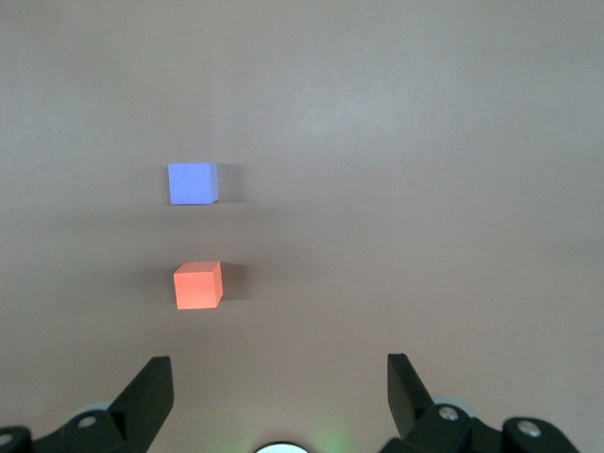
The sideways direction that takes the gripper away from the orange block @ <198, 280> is right.
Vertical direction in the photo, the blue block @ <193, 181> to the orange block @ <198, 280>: down.
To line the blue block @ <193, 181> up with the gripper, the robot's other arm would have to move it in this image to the right.
